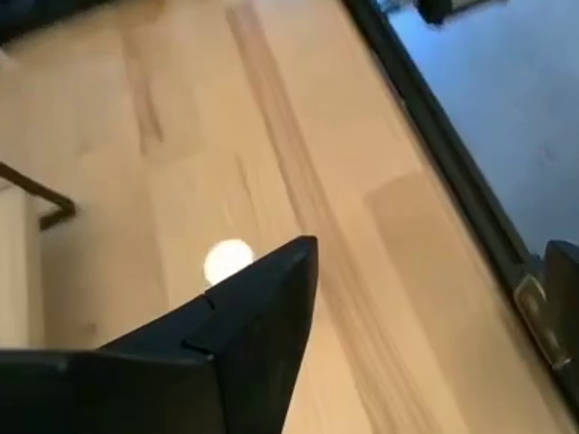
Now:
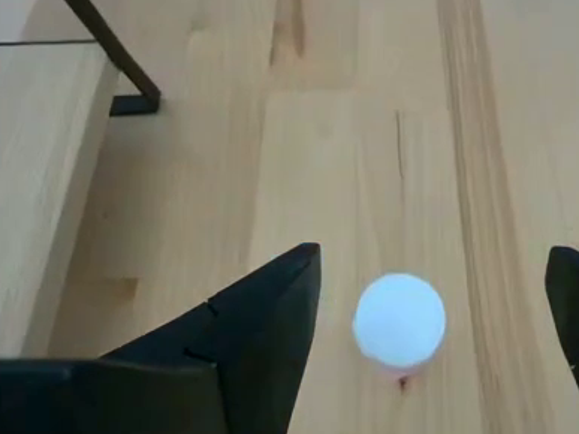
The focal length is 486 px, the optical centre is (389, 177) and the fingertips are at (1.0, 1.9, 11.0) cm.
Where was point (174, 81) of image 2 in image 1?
[79, 190]
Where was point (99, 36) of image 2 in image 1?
[13, 180]
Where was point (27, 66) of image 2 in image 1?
out of view
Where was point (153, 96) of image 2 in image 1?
[67, 204]
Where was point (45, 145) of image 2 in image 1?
[2, 260]
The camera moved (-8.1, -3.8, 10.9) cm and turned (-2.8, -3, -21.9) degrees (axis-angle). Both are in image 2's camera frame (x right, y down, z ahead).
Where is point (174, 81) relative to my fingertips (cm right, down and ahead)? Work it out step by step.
Match in image 1: (79, 190)
Lens distortion: too large to triangulate
Estimated depth ≈ 25.6 cm
Right of the camera = (x − centre x) × depth / focal length = (174 − 389) × 25.6 / 486 = -11.3 cm
Down from the camera = (y − centre y) × depth / focal length = (81 − 177) × 25.6 / 486 = -5.1 cm
From the fingertips = (right, down, depth) − fingertips = (-11.3, -5.1, 25.6) − (1.0, 1.9, 11.0) = (-12.3, -7.0, 14.6) cm
Is that point where the fingertips would close? no
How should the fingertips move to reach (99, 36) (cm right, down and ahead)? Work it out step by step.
Match in image 1: (13, 180)
Lens distortion: small, but the point shifts too little to triangulate reliably
Estimated depth ≈ 19.9 cm
Right of the camera = (x − centre x) × depth / focal length = (99 − 389) × 19.9 / 486 = -11.9 cm
Down from the camera = (y − centre y) × depth / focal length = (36 − 177) × 19.9 / 486 = -5.8 cm
From the fingertips = (right, down, depth) − fingertips = (-11.9, -5.8, 19.9) − (1.0, 1.9, 11.0) = (-12.9, -7.7, 8.9) cm
Is that point where the fingertips would close? no
